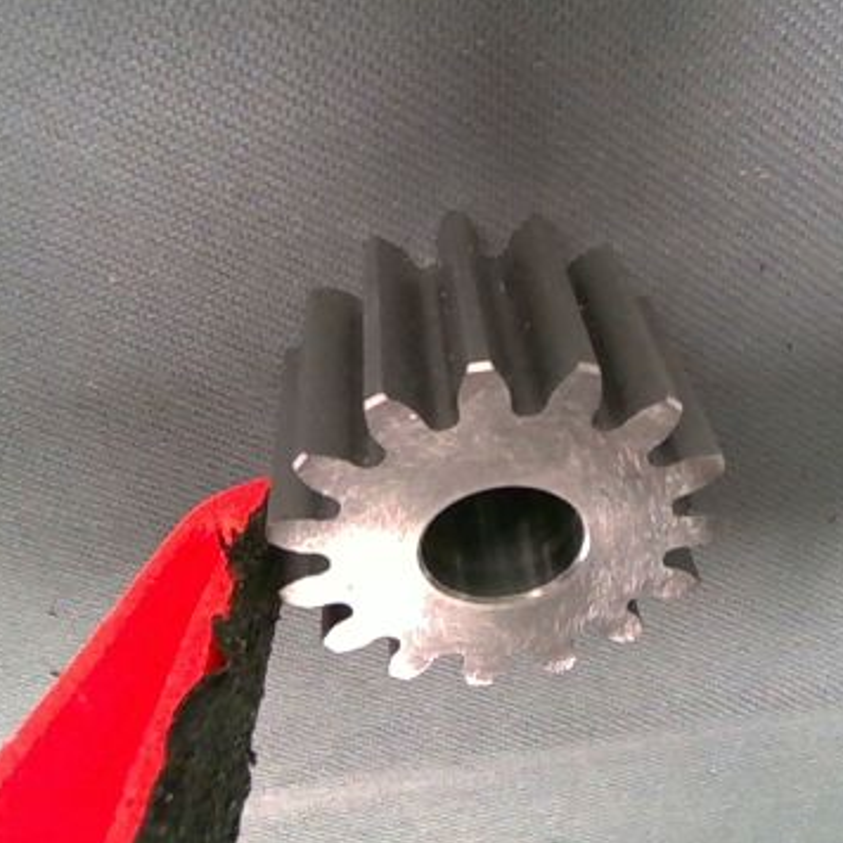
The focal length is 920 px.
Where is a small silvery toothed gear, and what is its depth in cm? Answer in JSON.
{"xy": [500, 448], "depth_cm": 7.5}
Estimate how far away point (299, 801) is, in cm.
14.9
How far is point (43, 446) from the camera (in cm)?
10.1
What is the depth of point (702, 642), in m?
0.14
